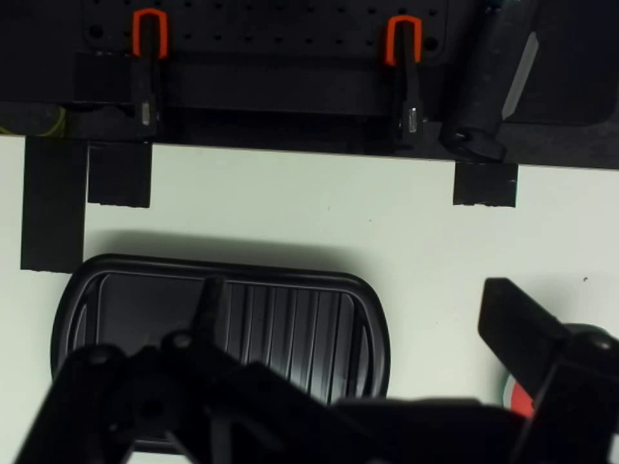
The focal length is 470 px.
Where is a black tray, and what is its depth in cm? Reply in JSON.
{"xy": [302, 324], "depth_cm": 38.1}
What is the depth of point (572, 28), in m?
0.403
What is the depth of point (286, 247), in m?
0.380
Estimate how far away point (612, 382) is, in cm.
9.3
